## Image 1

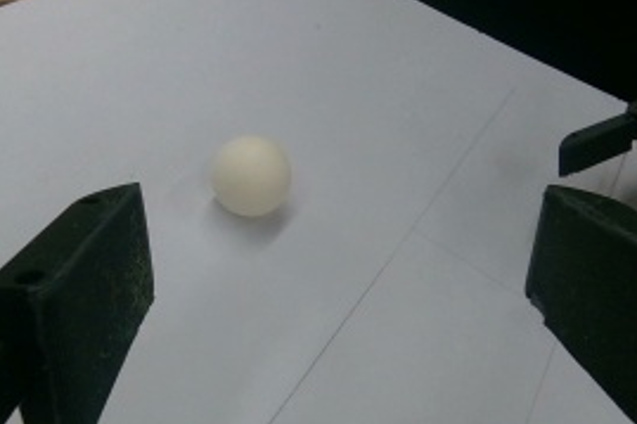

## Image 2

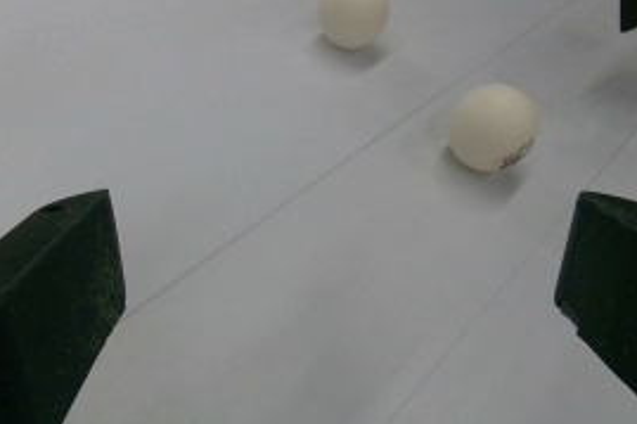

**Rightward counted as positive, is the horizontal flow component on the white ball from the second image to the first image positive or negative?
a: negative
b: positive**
a

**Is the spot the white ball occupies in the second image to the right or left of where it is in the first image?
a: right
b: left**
a

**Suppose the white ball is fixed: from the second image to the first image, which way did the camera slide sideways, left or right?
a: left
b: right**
b

